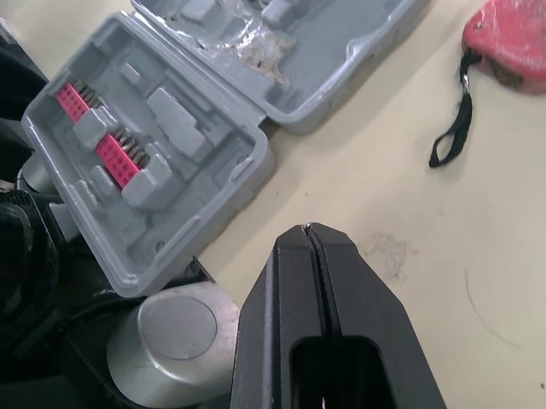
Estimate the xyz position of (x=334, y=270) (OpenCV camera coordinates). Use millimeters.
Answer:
(12, 13, 69)

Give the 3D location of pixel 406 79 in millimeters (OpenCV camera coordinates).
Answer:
(71, -68, 183)

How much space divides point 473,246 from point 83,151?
257mm

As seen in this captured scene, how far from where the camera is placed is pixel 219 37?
23.5 centimetres

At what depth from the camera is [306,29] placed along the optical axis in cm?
20.8

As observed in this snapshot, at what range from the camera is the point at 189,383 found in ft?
0.806

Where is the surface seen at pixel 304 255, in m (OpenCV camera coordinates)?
(0.006, 0.011, 0.073)

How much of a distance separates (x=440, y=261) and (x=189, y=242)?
0.399ft

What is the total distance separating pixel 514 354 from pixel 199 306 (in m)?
0.207

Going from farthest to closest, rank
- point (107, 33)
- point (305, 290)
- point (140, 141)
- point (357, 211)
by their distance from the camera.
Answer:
point (107, 33)
point (140, 141)
point (357, 211)
point (305, 290)

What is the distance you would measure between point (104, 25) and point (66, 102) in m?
0.067

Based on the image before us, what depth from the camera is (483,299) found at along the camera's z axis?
14.3 cm

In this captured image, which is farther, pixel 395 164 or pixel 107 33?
pixel 107 33

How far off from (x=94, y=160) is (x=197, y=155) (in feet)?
0.306

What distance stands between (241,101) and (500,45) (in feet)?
0.425

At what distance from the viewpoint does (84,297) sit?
10.00 inches

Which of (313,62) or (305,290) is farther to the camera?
(313,62)

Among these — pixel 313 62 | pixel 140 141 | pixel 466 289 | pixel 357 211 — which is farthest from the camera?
pixel 140 141

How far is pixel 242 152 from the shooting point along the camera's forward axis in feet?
0.647

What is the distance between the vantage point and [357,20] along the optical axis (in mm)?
197

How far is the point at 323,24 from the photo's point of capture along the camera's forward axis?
0.205 meters

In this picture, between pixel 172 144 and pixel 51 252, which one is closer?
pixel 172 144

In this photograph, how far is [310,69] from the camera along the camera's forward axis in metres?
0.199
